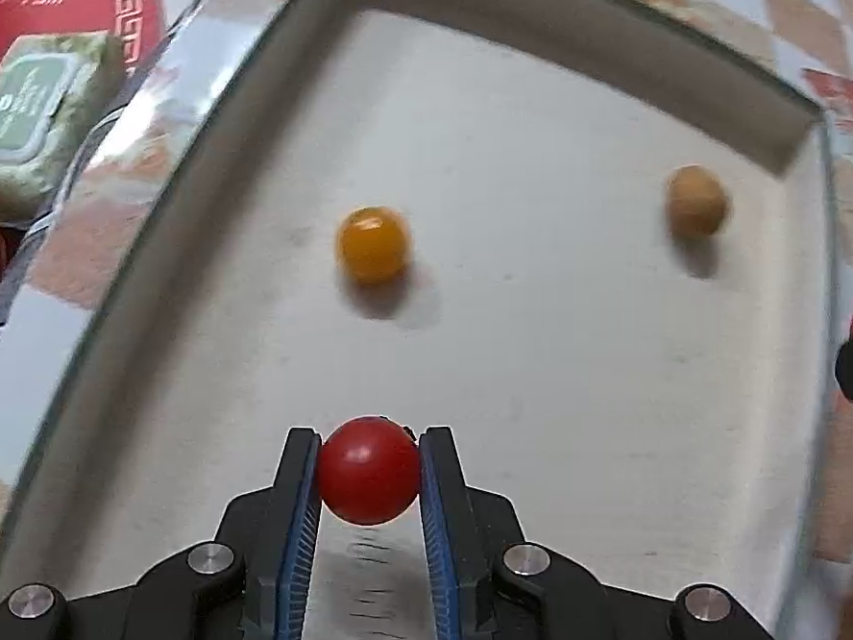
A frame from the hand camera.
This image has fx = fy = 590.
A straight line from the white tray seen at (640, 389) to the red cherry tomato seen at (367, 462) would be 10.7 centimetres long.
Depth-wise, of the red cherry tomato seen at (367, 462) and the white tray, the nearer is the red cherry tomato.
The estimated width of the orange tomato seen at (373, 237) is 2.0 centimetres.
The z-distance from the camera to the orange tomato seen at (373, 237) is 16.4 centimetres.
